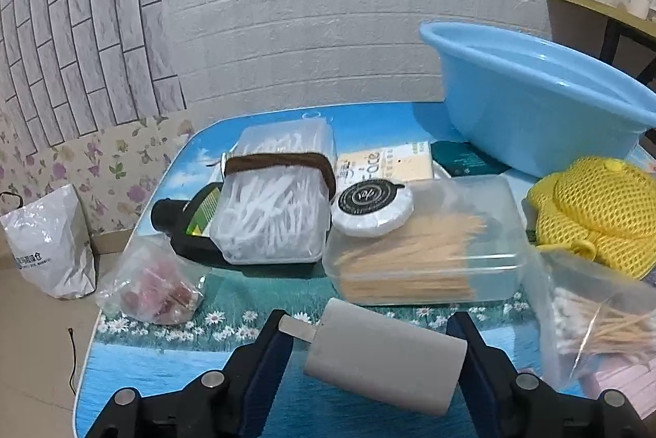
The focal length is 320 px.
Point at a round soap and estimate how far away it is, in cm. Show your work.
Pixel: (367, 209)
Edge pixels: (332, 208), (413, 208)
Span in pixels = 413 − 332 = 81 px
Physical span ≈ 3.8 cm
Depth = focal length × physical span ÷ span in pixels = 320 × 3.8 ÷ 81 = 15.0 cm
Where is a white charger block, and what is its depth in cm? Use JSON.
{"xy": [370, 355], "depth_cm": 8.7}
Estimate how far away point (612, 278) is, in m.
0.121
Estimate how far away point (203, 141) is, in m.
0.295
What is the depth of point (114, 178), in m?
0.707
